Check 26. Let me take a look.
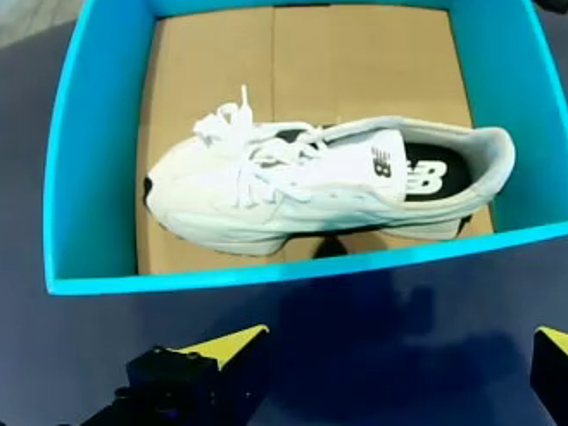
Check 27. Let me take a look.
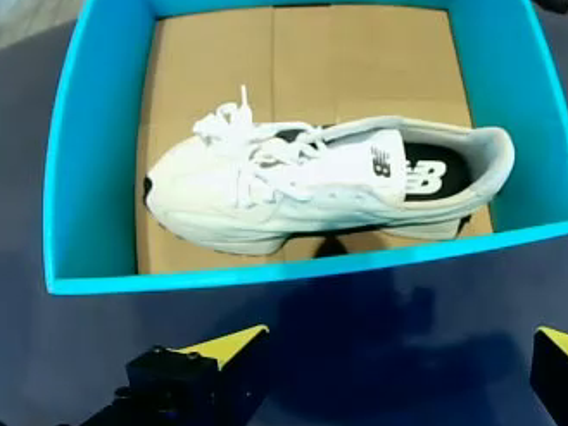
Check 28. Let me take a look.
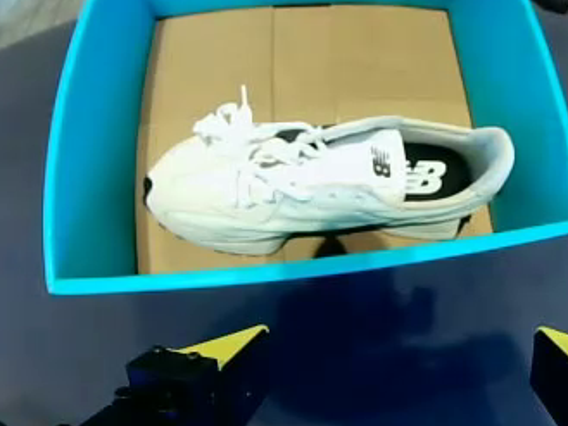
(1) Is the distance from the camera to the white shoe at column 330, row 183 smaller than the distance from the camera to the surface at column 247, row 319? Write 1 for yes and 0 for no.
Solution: 1
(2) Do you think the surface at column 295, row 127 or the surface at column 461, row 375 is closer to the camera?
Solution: the surface at column 295, row 127
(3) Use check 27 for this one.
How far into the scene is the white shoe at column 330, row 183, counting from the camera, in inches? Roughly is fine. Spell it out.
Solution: nine inches
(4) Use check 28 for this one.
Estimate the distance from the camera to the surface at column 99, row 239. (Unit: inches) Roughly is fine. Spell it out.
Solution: ten inches
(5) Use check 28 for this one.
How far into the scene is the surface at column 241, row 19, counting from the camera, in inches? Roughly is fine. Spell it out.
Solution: fifteen inches
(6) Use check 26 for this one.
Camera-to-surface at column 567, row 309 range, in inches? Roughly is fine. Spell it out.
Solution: twelve inches
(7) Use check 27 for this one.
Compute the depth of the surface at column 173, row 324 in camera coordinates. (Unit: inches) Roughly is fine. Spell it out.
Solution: thirteen inches
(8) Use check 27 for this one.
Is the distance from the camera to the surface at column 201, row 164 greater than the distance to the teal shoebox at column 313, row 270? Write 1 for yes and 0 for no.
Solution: 1
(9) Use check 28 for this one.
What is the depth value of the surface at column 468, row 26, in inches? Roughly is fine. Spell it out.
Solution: thirteen inches
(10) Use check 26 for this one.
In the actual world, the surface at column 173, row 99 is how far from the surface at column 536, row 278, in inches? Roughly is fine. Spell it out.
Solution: seventeen inches
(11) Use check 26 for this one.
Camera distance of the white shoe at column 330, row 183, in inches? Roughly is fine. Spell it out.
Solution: nine inches
